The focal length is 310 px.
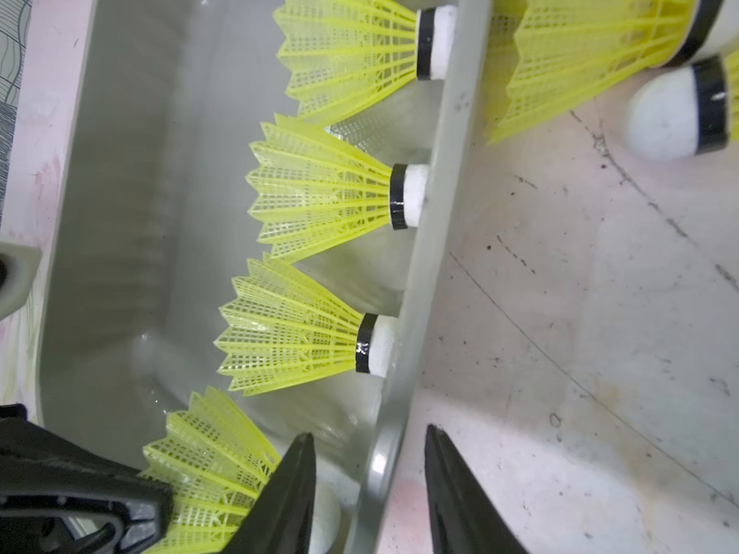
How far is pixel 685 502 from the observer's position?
0.11m

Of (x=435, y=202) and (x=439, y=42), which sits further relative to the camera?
(x=439, y=42)

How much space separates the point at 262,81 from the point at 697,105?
0.21 metres

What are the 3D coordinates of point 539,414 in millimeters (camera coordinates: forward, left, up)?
(128, -69, -51)

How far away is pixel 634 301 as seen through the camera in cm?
11.5

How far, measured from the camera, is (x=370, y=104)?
151 mm

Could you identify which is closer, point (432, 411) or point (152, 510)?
point (152, 510)

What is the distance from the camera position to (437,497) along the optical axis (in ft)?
0.27

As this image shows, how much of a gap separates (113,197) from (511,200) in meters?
0.26

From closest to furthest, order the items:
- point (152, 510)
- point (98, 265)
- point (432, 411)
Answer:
1. point (152, 510)
2. point (432, 411)
3. point (98, 265)

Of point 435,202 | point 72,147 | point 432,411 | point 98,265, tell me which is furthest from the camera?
point 98,265

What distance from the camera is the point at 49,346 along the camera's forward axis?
0.21 meters

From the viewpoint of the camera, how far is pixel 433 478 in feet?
0.28

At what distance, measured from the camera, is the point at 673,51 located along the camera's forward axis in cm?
9.6

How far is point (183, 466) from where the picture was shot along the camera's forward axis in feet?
0.41

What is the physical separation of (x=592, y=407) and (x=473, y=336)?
0.05 meters

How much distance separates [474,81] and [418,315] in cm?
6.1

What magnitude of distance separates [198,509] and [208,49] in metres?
0.27

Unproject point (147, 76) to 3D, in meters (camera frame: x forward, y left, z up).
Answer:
(0.223, 0.162, 0.136)

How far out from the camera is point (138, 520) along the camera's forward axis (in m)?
0.11

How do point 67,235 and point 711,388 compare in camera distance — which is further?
point 67,235

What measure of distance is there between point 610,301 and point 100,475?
19.8 centimetres

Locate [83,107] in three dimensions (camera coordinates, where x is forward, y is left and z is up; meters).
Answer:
(0.200, 0.188, 0.103)
